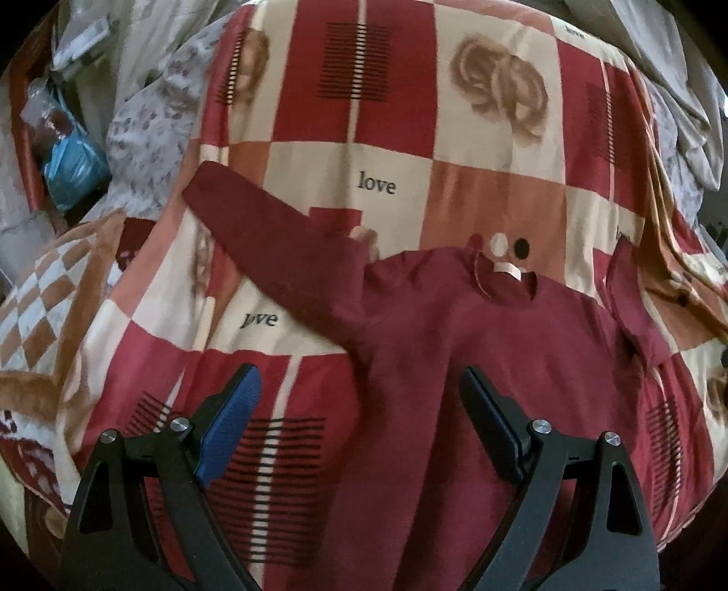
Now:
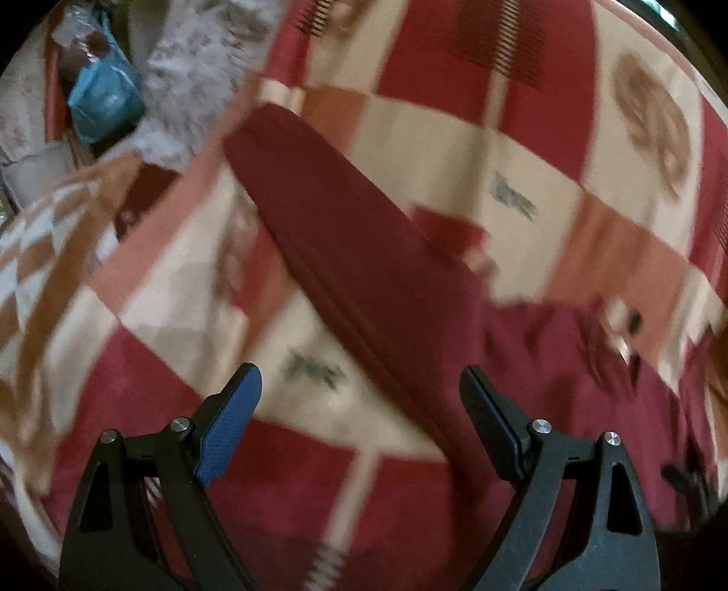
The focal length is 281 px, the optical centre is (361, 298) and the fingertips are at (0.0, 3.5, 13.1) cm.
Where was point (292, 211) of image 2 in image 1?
[234, 230]
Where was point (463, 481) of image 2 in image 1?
[358, 362]
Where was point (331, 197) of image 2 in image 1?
[257, 215]
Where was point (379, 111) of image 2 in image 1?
[278, 151]
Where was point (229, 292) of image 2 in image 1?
[202, 288]
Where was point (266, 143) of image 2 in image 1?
[210, 189]
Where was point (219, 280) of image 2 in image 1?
[194, 282]
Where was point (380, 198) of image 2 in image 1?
[289, 209]
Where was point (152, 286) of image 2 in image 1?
[150, 294]
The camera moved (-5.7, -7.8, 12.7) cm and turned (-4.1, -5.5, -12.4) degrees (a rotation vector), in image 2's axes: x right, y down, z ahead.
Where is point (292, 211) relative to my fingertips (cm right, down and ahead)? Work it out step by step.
Same point in image 1: (234, 230)
Lens distortion: too large to triangulate
Estimated depth ≈ 26.6 cm
Right of the camera ≈ -6.8 cm
Down from the camera ≈ -8.7 cm
From the fingertips = (right, down, depth) − fingertips = (-6.8, -8.7, 26.6) − (0.0, 3.5, 13.1) = (-6.8, -12.2, 13.5) cm
Is that point where the fingertips would close? no
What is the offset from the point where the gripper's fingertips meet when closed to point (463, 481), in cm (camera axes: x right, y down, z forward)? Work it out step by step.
Same point in image 1: (358, 362)
Lens distortion: too large to triangulate
Estimated depth ≈ 15.2 cm
Right of the camera ≈ 7.0 cm
Down from the camera ≈ 12.5 cm
From the fingertips = (right, down, depth) − fingertips = (7.0, 12.5, 15.2) − (0.0, 3.5, 13.1) = (7.0, 9.0, 2.1) cm
Is that point where the fingertips would close? no
